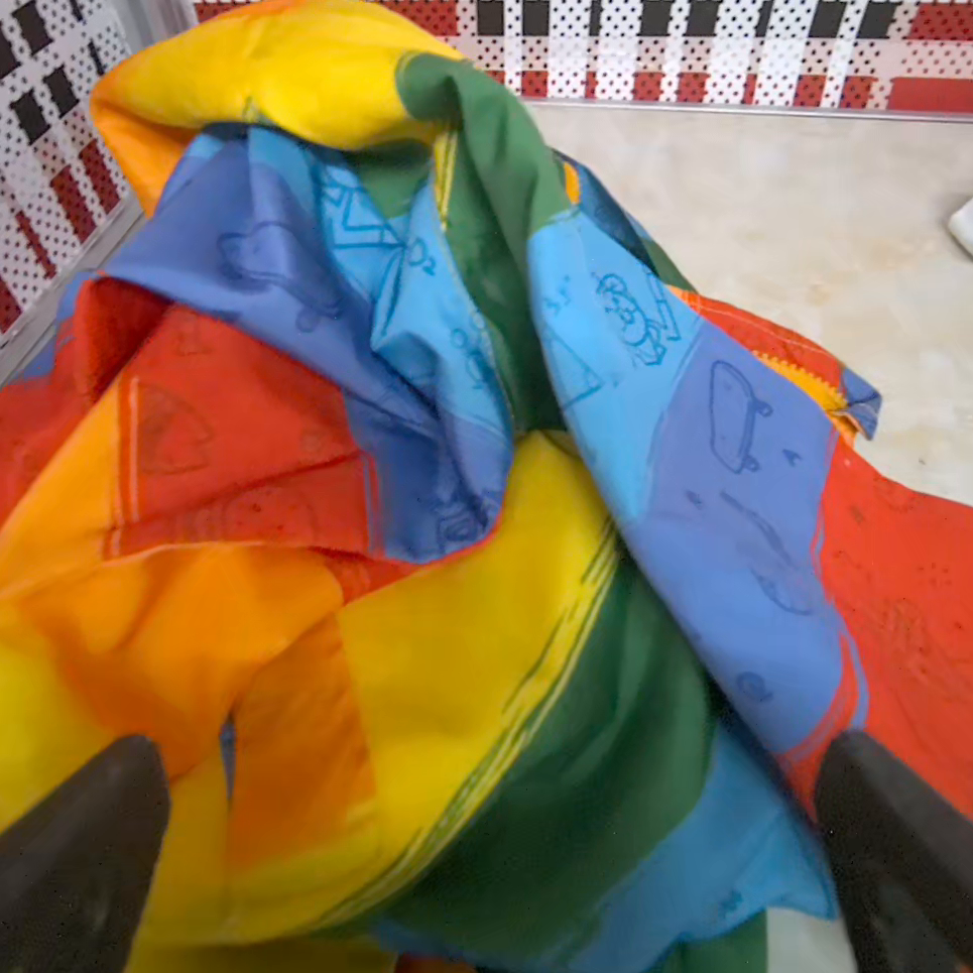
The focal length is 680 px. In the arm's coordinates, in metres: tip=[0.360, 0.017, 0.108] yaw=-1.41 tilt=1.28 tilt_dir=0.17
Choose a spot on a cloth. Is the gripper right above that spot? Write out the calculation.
Cloth: pixel (411, 512)
Going straight down, the gripper lands at: (497, 882)
Gap right in the image ≈ -0.019 m
Gap up in the image ≈ 0.067 m
Image right, in the arm's axes = (cos(yaw), sin(yaw)) = (cos(-1.41), sin(-1.41)) = (0.160, -0.987)
Image up, in the arm's axes = (-sin(yaw), cos(yaw)) = (0.987, 0.160)
Move = gap right × image right + gap up × image up = -0.019 × (0.160, -0.987) + 0.067 × (0.987, 0.160) = (0.063, 0.029) m
Goal = tip + move = (0.360, 0.017) + (0.063, 0.029) = (0.423, 0.046) m
Length of the move = √(0.063² + 0.029²) = 0.069 m
Lined up (within 0.02 m)? 0.069 ≥ 0.02, so no
